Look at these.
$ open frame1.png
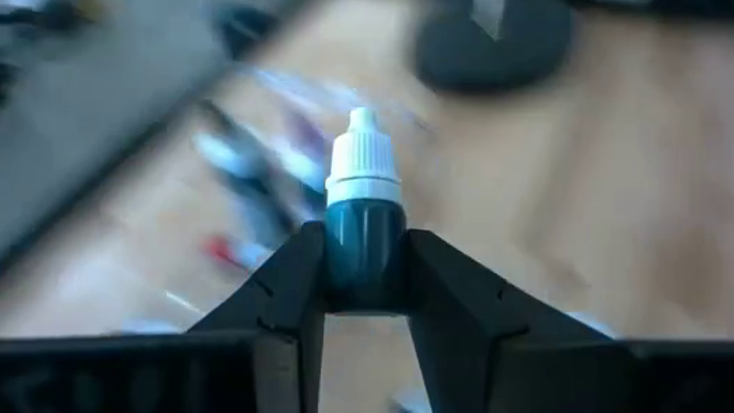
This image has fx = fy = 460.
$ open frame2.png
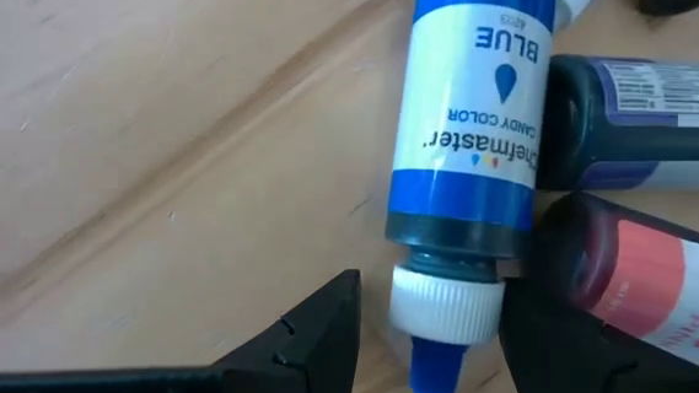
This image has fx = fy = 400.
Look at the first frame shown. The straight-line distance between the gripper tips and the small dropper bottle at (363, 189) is 2 cm.
